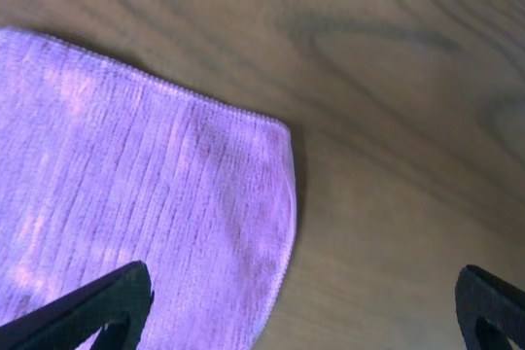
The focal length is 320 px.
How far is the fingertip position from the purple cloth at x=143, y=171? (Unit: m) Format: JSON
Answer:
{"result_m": 0.124}
